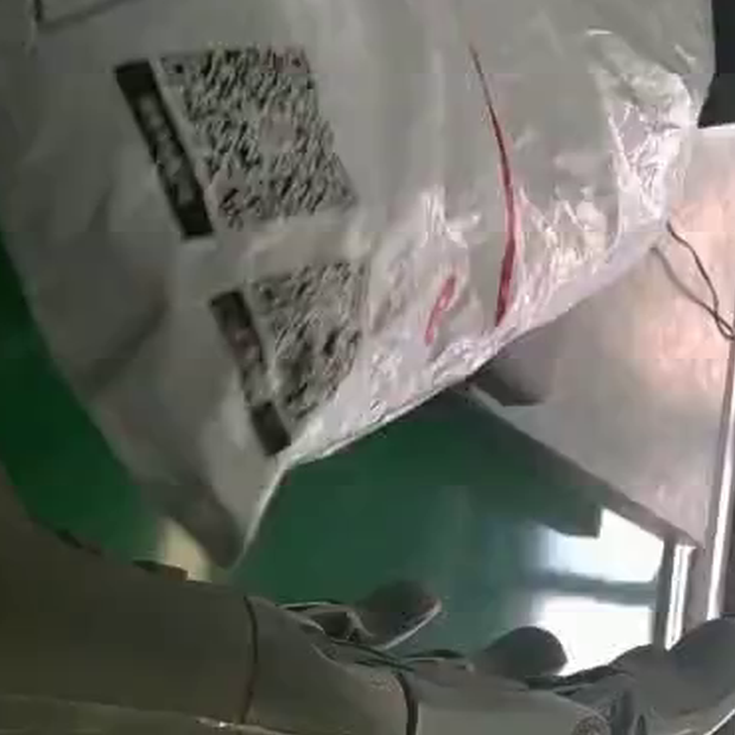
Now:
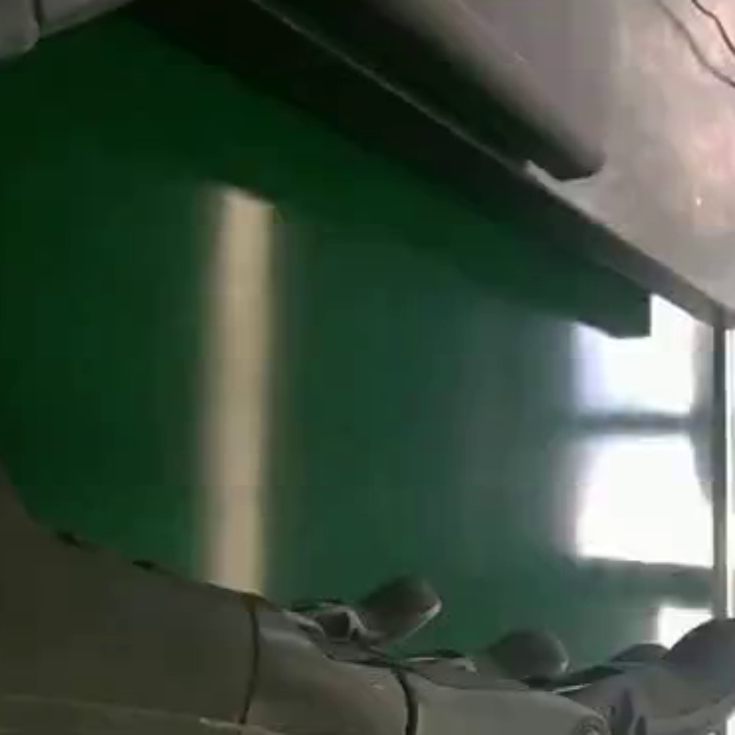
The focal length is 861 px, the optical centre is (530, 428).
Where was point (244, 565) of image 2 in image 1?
out of view
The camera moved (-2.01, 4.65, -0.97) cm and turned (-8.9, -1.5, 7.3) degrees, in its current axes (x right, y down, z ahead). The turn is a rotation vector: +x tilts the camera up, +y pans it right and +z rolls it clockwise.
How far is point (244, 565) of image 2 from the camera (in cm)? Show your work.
In image 1: out of view, so can't triangulate
Estimated depth: about 31.4 cm
